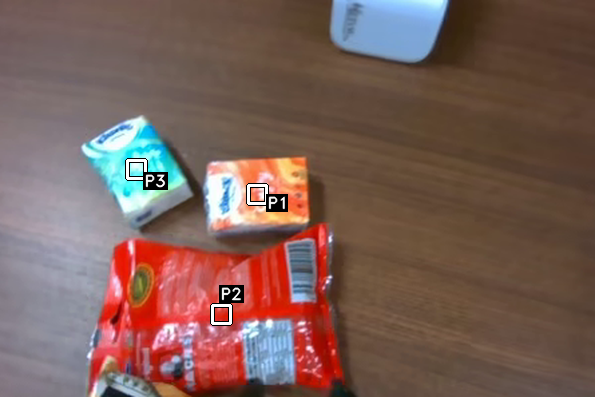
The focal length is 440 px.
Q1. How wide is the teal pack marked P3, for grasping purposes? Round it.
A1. 5 cm

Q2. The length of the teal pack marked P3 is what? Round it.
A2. 7 cm

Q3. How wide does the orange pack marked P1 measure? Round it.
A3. 7 cm

